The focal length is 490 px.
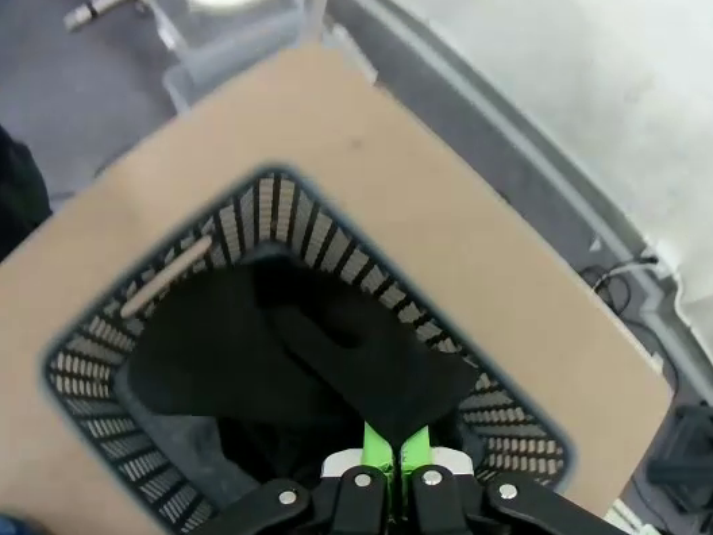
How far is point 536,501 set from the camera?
0.298 feet

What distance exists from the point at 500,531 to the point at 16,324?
430 mm

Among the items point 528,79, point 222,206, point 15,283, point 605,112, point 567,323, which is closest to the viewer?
point 222,206

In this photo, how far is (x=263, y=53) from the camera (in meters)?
1.459

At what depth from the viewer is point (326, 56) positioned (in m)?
0.509

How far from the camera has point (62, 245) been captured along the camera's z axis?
0.391m

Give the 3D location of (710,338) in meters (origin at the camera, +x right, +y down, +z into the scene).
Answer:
(1.276, 0.259, 1.424)

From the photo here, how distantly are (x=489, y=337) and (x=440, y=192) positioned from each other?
15.2 centimetres

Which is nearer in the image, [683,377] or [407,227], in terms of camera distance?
[407,227]

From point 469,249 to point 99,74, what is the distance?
4.881ft

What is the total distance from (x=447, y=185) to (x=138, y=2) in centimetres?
164.2

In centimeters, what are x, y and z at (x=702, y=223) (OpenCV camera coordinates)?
(109.7, -14.1, 127.4)

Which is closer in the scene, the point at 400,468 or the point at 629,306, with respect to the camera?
the point at 400,468

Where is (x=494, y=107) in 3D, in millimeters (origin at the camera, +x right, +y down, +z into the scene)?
(488, -572, 1628)

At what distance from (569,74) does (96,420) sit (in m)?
1.538

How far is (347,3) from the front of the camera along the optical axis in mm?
1694

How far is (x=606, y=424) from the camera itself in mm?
443

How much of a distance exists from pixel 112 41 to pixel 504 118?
1.425 m

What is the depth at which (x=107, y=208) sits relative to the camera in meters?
0.410

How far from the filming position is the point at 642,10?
1020 millimetres

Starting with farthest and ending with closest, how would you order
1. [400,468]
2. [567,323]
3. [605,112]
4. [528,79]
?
1. [528,79]
2. [605,112]
3. [567,323]
4. [400,468]

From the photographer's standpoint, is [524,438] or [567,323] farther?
[567,323]

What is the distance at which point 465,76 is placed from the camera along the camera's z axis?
5.390ft
